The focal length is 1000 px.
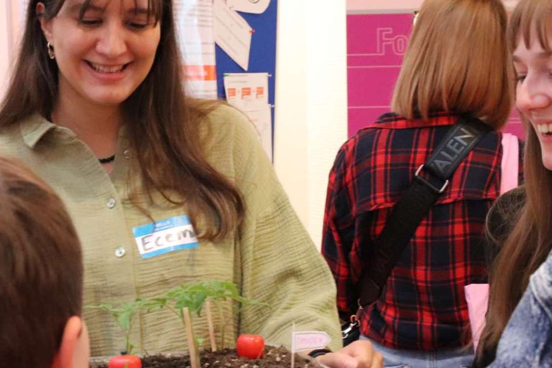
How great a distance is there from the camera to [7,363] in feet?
2.85

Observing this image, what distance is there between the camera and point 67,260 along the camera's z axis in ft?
3.04

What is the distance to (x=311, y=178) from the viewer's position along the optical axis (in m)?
8.01

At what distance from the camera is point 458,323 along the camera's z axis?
2619mm

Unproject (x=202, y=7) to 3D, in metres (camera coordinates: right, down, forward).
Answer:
(-0.23, -0.56, 3.16)

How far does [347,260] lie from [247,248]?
0.78 meters

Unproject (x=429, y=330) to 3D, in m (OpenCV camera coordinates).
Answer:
(0.39, 0.38, 2.61)

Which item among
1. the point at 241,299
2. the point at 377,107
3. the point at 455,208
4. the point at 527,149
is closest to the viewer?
the point at 241,299

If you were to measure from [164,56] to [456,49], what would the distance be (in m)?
0.85

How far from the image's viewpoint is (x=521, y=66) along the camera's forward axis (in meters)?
1.79

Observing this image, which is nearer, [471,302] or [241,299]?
[241,299]

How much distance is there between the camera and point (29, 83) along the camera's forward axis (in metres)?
2.05

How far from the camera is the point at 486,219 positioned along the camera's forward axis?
2223mm

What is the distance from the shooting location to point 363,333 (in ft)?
9.26

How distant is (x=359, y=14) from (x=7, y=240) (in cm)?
364

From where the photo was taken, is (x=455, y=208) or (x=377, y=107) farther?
(x=377, y=107)

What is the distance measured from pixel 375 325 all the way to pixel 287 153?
5479 millimetres

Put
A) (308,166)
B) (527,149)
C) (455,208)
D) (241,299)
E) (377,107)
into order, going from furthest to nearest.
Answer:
(308,166) → (377,107) → (455,208) → (527,149) → (241,299)

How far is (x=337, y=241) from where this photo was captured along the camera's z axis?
278 cm

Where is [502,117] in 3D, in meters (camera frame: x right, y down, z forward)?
(0.61, -0.18, 2.73)

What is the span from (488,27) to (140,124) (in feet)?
3.48

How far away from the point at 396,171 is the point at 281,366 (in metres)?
1.21
